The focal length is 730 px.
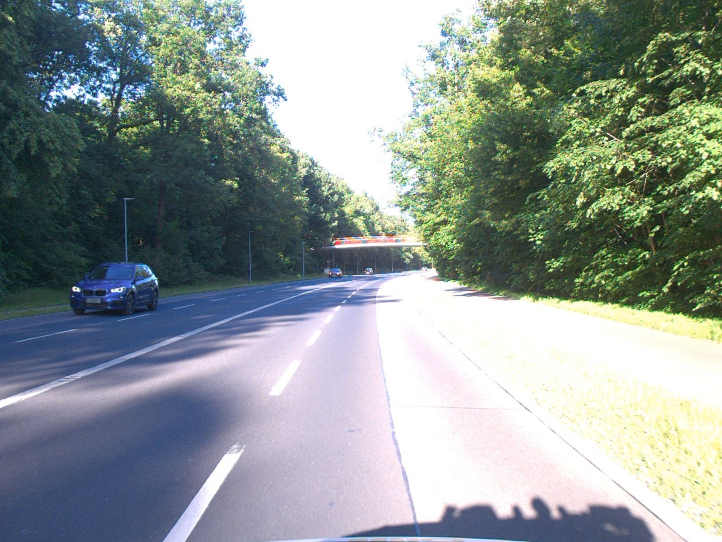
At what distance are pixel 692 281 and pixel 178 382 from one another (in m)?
16.2

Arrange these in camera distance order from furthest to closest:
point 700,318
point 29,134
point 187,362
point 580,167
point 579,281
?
point 29,134
point 579,281
point 580,167
point 700,318
point 187,362

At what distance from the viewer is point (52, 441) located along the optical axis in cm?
648

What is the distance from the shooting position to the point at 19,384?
31.9 ft

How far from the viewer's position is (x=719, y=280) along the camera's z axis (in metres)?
19.0

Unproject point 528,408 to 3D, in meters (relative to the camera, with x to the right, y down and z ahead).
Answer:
(1.91, 1.49, 8.30)

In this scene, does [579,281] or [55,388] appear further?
[579,281]

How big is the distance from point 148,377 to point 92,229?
130 ft

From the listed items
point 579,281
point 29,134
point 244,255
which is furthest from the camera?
point 244,255

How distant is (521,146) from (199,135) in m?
34.0

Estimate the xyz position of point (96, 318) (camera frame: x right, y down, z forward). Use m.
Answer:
(-7.81, 1.35, 21.61)

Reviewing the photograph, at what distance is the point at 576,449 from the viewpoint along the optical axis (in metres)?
6.40

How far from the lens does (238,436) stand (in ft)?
21.8

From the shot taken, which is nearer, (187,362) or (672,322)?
(187,362)

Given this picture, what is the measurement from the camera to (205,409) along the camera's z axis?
7.94 m

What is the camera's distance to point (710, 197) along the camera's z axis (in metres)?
15.0

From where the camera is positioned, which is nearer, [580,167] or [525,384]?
[525,384]

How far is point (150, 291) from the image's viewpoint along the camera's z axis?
2538 centimetres

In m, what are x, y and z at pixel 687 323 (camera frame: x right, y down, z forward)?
(7.47, 1.13, 16.58)

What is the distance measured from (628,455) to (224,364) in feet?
23.1

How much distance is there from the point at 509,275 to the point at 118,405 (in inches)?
1422

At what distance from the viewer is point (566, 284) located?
2851 cm

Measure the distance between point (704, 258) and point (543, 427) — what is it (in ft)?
43.8
